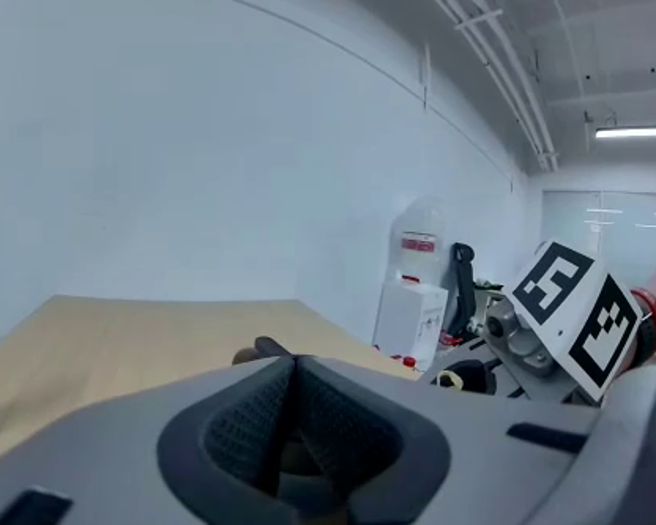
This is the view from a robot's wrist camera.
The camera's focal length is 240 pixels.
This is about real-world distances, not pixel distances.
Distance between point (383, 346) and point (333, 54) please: Approximately 1.82 metres.
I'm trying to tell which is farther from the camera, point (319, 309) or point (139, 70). Point (319, 309).
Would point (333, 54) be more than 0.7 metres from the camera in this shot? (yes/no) Yes.
